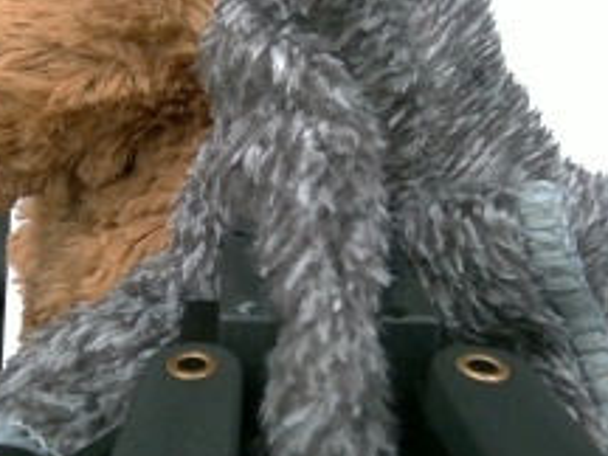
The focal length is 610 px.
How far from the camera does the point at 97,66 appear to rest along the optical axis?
147mm

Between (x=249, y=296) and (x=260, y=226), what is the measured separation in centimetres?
1.2

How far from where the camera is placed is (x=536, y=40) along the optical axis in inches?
11.68

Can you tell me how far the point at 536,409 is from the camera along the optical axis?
6.6 centimetres

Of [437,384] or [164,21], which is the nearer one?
[437,384]

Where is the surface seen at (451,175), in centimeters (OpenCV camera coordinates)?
(2.6, -0.9, 11.1)

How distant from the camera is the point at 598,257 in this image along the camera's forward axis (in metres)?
0.113

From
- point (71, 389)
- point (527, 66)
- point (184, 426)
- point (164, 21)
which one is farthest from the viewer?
point (527, 66)

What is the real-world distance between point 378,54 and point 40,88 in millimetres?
81

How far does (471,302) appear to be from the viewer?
100 mm

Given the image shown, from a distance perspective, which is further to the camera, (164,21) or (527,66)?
(527,66)

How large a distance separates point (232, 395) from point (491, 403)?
2.7 centimetres

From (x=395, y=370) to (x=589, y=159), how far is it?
0.692ft

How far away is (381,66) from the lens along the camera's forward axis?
0.103 meters

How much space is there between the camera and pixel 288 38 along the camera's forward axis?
92 mm

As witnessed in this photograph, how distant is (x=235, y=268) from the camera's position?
86 millimetres

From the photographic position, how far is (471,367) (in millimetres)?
75

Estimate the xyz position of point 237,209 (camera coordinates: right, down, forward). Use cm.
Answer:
(-1.0, -0.3, 9.2)

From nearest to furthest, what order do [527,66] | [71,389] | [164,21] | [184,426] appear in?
[184,426]
[71,389]
[164,21]
[527,66]

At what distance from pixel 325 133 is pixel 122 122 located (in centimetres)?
9.1

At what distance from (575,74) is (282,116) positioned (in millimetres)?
239

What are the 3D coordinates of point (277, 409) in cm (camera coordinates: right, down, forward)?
(-0.3, 2.1, 7.2)
